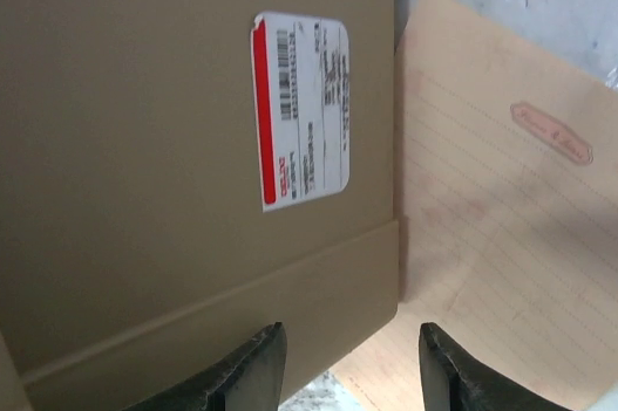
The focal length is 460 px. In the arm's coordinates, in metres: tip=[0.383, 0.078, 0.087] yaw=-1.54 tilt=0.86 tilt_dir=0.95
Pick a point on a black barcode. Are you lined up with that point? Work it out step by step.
Black barcode: pixel (283, 38)
Spot straight below the gripper: (465, 269)
Error right in the image: about -0.021 m
Error up in the image: about 0.088 m
Image right, in the arm's axes = (cos(yaw), sin(yaw)) = (cos(-1.54), sin(-1.54)) = (0.031, -1.000)
Image up, in the arm's axes = (-sin(yaw), cos(yaw)) = (1.000, 0.031)
Move = error right * image right + error up * image up = -0.021 * (0.031, -1.000) + 0.088 * (1.000, 0.031) = (0.087, 0.024) m
Goal = tip + move = (0.383, 0.078) + (0.087, 0.024) = (0.470, 0.102) m
Distance to move = sqrt(0.087^2 + 0.024^2) = 0.090 m
Lined up (within 0.02 m)? 0.090 >= 0.02, so no
